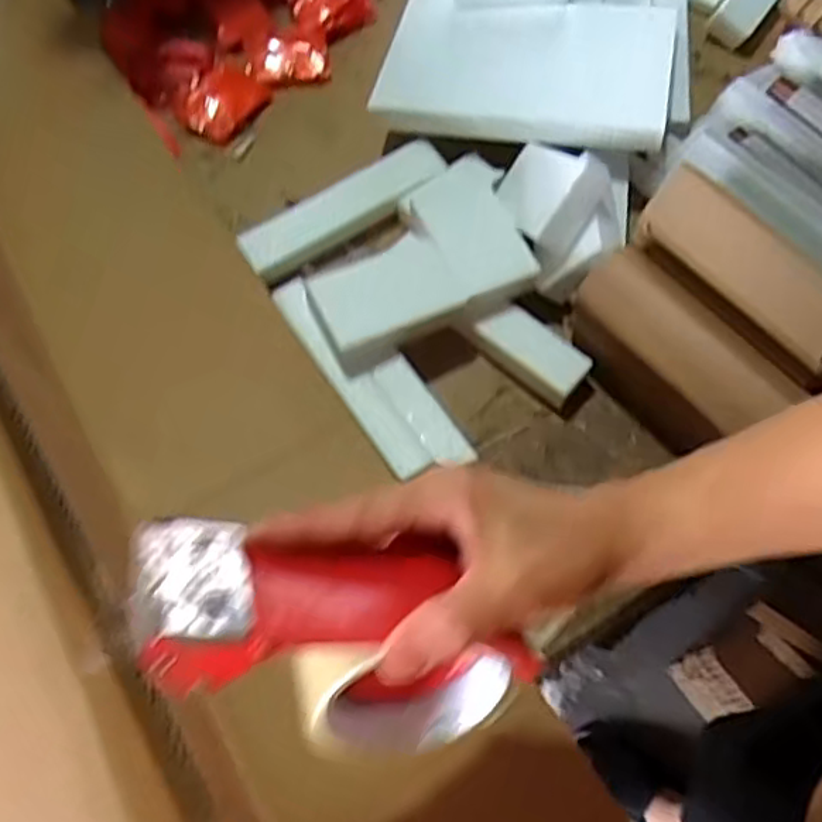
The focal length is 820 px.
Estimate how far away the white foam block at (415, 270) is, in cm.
67.5
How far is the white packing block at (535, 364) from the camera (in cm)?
67.4
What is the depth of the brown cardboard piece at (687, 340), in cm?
62.8
